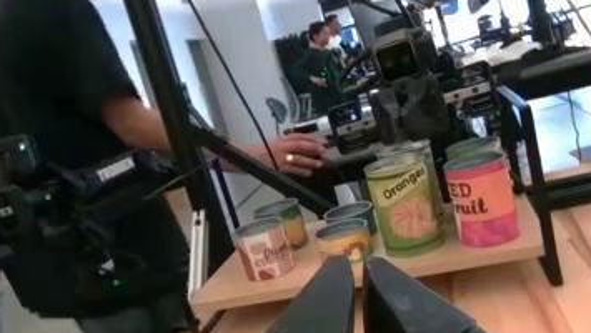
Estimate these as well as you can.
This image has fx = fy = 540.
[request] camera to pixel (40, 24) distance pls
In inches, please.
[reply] 38.0
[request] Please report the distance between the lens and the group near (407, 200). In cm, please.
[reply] 56.3
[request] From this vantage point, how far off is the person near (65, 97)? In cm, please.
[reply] 97.6
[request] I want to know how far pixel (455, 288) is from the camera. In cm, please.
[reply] 57.4
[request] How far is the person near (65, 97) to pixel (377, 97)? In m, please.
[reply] 0.638
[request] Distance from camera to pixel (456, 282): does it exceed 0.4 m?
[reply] Yes
